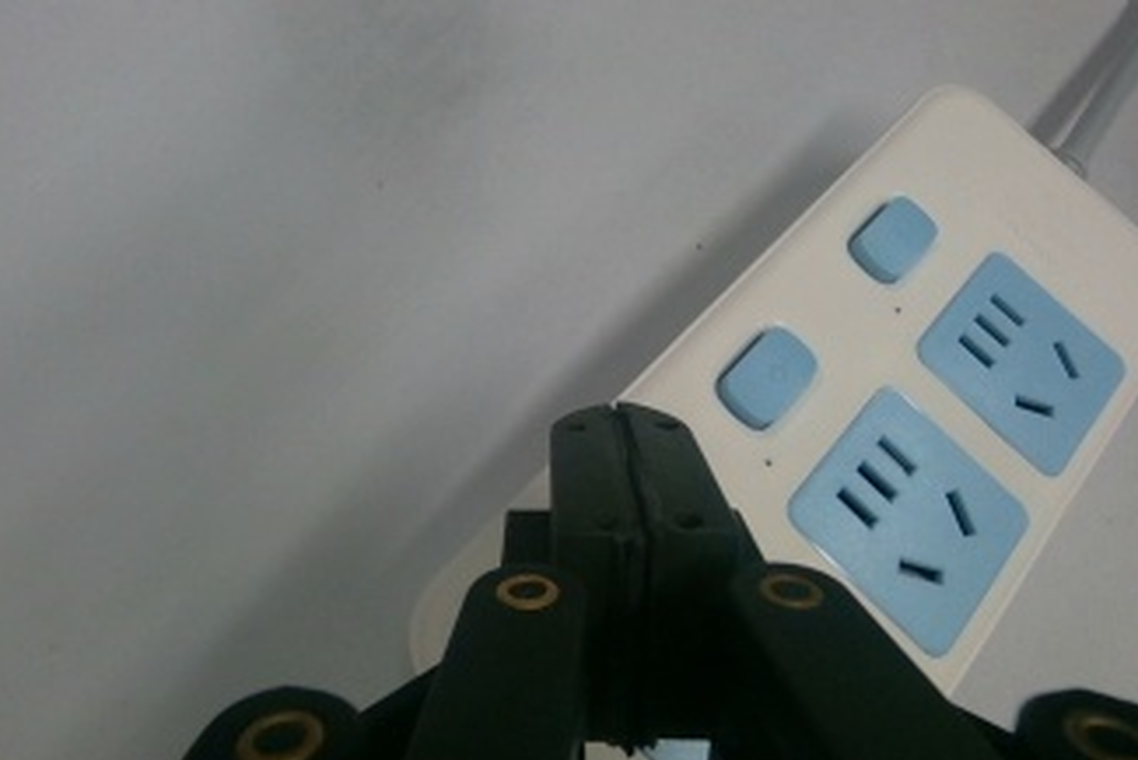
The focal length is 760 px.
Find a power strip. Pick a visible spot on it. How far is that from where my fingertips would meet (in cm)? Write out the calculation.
Where the fingertips would meet: pixel (607, 471), depth ≈ 11.4 cm
Power strip: pixel (901, 383), depth ≈ 13.6 cm
Ahead = object depth - fingertip depth = 13.6 - 11.4 = 2.2 cm
Right of the fingertips ≈ 5.5 cm
Down from the fingertips ≈ -1.4 cm
Distance = sqrt(ahead^2 + right^2 + down^2) = sqrt(2.2^2 + 5.5^2 + (-1.4)^2) = 6.1 cm
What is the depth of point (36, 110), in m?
0.15
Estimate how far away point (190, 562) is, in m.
0.13
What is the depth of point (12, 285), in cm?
14.1
